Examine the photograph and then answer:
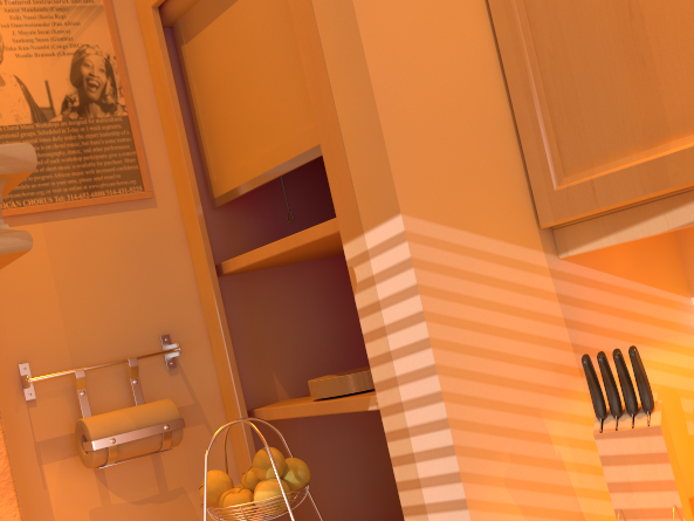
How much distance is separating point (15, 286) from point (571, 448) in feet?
3.43

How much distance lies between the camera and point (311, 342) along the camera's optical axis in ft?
7.48

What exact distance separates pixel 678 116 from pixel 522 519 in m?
0.63

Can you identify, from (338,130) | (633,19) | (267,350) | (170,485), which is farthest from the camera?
(267,350)

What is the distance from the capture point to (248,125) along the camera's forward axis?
2.02m

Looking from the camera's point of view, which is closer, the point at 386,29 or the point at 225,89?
the point at 386,29

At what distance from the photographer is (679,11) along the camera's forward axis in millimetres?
1483

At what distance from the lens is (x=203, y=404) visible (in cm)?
210

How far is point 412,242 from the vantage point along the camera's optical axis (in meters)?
1.58

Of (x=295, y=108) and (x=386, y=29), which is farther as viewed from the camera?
(x=295, y=108)

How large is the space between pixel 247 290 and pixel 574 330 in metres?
0.75

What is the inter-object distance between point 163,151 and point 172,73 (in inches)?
7.0

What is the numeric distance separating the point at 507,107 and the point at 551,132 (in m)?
0.10

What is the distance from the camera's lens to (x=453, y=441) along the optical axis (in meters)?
1.56

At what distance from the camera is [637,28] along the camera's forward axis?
1.54m

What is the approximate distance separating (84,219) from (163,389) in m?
0.37

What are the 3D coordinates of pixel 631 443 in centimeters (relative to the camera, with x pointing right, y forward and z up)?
(42, 159, -27)

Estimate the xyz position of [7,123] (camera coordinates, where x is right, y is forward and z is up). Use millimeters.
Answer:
(-656, 1975, 266)

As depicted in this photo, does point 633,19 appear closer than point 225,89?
Yes

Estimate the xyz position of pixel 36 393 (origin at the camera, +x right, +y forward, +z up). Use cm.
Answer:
(-59, 191, -25)

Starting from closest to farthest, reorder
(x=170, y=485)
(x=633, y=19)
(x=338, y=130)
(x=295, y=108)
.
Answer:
1. (x=633, y=19)
2. (x=338, y=130)
3. (x=295, y=108)
4. (x=170, y=485)

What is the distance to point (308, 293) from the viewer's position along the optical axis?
2.30m

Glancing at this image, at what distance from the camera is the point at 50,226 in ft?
6.53
